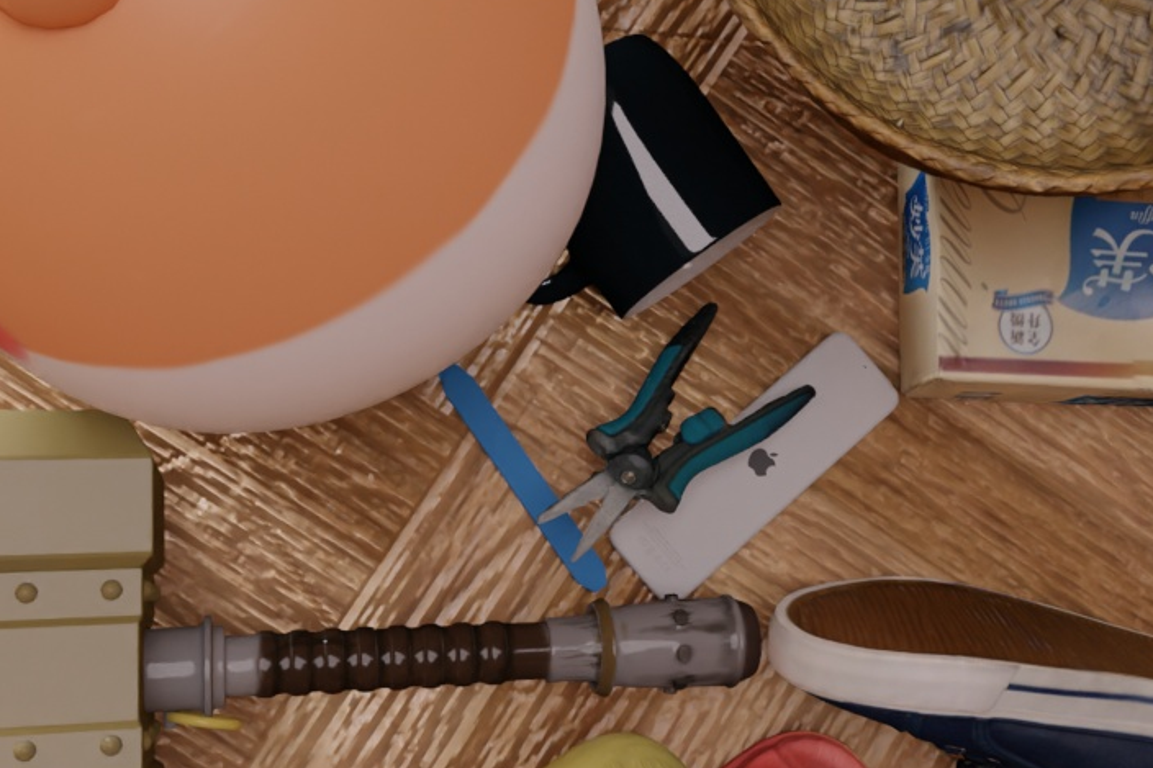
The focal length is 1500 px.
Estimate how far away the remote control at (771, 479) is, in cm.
67.6
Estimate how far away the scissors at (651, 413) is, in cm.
64.4
